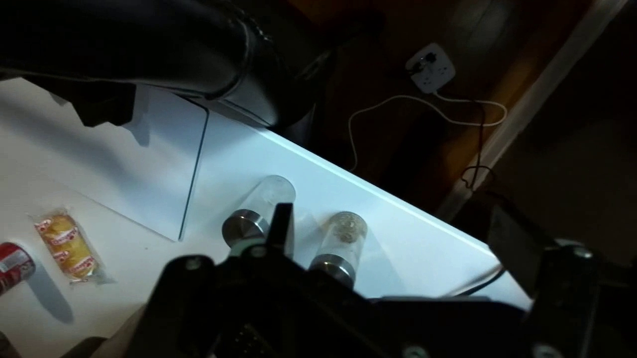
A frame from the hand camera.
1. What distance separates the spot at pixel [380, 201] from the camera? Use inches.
I'd estimate 15.1 in.
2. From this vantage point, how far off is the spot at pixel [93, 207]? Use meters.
That's 0.503 m.
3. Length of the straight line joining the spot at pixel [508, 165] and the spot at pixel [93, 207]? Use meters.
Best guess: 0.847 m.
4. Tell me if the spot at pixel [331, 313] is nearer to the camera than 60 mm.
no
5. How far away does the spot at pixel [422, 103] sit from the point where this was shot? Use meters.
1.041 m, roughly.
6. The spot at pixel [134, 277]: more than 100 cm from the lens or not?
no
